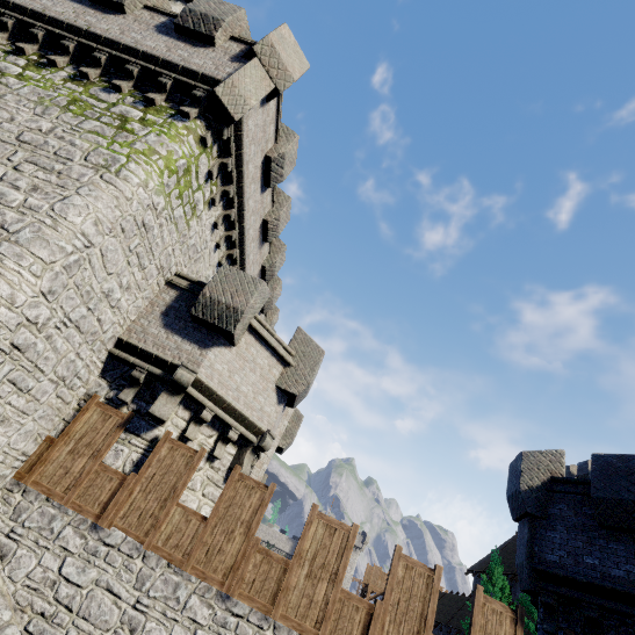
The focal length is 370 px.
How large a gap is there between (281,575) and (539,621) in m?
7.43

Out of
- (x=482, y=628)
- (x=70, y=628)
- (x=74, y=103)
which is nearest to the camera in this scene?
(x=70, y=628)

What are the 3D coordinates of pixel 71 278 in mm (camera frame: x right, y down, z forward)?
(-4897, -805, 7336)

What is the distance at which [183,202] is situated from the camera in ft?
32.5

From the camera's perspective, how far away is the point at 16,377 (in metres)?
7.16

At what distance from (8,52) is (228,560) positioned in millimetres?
13826

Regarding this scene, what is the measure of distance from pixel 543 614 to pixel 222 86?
16077 millimetres

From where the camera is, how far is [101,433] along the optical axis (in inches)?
353

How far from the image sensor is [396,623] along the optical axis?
7973 millimetres

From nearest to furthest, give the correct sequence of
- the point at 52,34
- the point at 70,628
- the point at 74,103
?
1. the point at 70,628
2. the point at 74,103
3. the point at 52,34

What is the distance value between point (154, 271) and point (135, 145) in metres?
3.16

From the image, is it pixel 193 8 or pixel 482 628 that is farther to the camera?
pixel 193 8

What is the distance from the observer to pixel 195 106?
30.6 feet

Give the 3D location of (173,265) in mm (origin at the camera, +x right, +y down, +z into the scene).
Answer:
(-4230, -1561, 10812)

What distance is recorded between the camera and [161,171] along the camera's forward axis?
8631mm

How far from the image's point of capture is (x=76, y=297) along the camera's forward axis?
303 inches

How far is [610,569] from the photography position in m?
9.38

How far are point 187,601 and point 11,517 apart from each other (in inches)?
161

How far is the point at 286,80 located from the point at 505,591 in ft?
121

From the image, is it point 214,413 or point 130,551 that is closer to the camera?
point 130,551

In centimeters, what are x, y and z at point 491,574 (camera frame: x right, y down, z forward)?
(1362, 2001, 3010)

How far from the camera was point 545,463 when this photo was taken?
11893 mm

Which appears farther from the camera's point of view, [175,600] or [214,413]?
[214,413]
